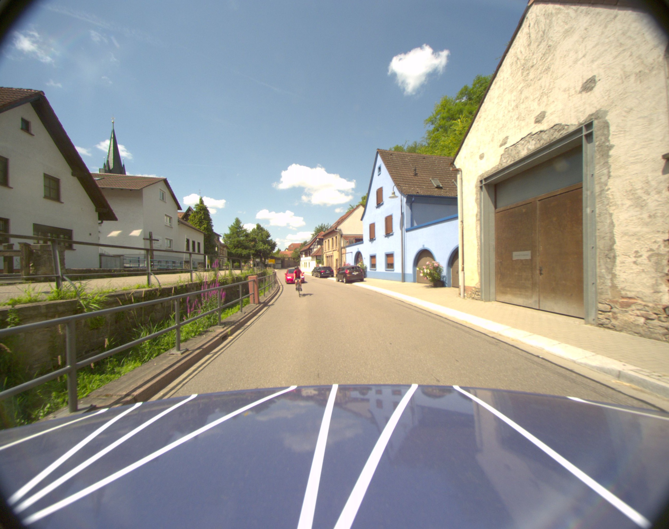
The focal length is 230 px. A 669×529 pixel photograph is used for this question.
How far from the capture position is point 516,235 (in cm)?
710

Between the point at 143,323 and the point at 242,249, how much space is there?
215 ft

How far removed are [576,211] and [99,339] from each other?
999 cm

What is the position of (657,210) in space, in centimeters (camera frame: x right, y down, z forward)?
(521, -92, 380)

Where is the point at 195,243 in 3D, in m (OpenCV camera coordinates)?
(-22.07, -3.68, 36.99)

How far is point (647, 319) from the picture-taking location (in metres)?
3.95

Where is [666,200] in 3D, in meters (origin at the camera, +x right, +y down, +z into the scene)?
(5.22, -1.05, 3.71)

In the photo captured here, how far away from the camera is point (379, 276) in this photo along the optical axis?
71.1 ft

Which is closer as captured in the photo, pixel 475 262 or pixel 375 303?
pixel 475 262

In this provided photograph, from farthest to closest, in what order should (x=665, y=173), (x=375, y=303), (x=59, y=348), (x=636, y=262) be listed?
(x=375, y=303), (x=636, y=262), (x=665, y=173), (x=59, y=348)

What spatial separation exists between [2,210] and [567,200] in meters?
20.7

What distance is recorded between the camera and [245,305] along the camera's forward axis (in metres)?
10.6

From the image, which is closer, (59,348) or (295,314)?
(59,348)

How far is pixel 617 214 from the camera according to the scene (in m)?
4.34

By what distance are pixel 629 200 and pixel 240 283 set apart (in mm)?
13198

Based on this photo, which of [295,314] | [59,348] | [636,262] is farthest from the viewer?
[295,314]

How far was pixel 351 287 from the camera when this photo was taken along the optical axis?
57.1 ft

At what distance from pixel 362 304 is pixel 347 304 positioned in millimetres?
637

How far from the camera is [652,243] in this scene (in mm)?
3864

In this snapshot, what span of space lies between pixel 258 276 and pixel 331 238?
2215cm

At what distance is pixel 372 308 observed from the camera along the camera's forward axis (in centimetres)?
881

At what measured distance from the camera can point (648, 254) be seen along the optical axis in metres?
3.92

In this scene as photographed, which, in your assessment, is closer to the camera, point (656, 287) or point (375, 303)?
point (656, 287)
